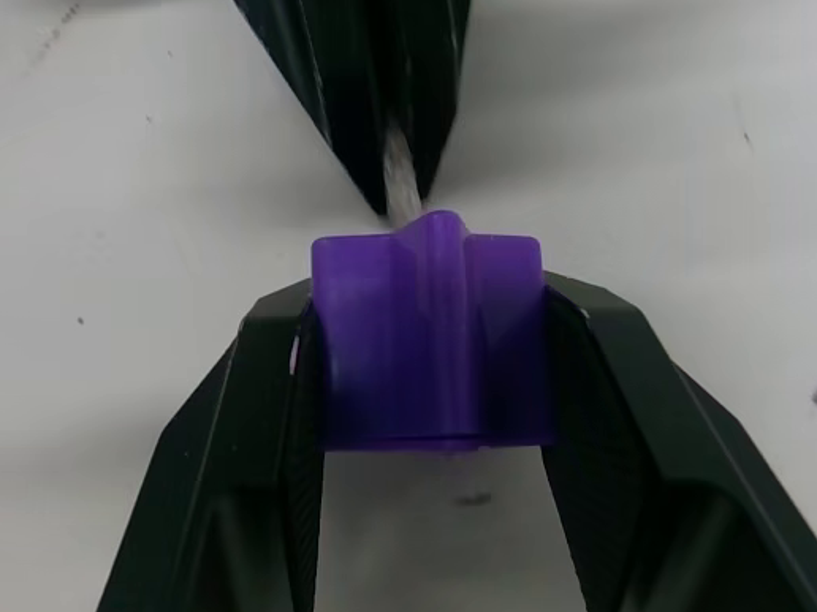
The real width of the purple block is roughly 2.9 centimeters.
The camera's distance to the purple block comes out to 7.7 centimeters.
